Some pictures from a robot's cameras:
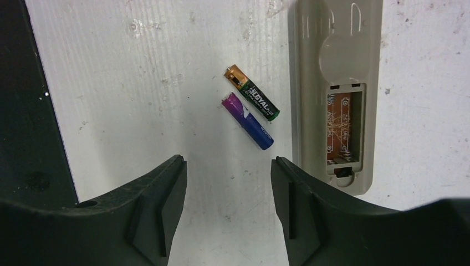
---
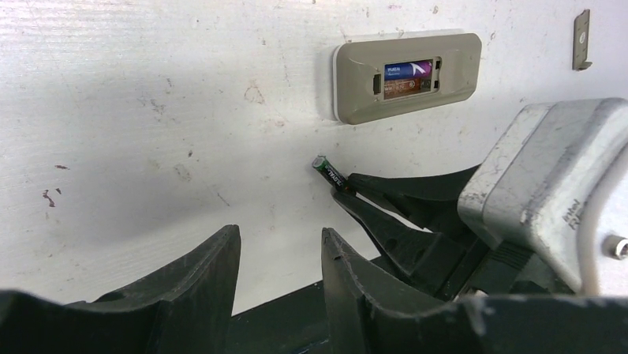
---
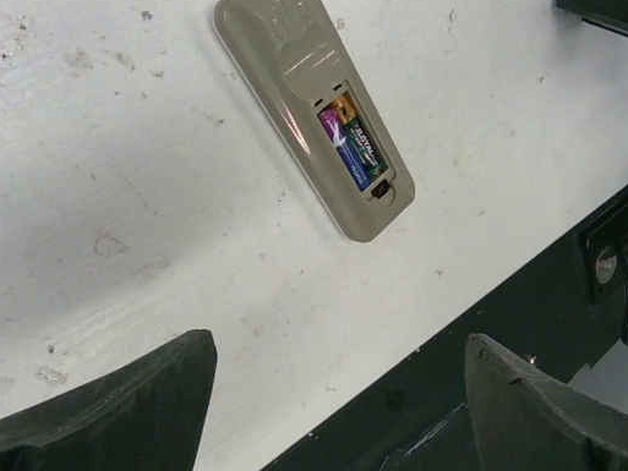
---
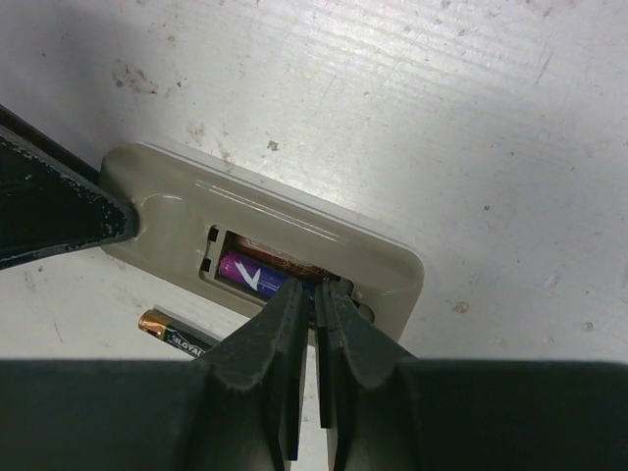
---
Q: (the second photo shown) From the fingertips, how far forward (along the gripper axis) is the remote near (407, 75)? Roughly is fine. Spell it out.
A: twelve centimetres
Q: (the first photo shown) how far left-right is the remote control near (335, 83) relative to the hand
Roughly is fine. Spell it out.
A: right six centimetres
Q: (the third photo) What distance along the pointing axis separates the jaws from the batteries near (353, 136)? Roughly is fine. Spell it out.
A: fourteen centimetres
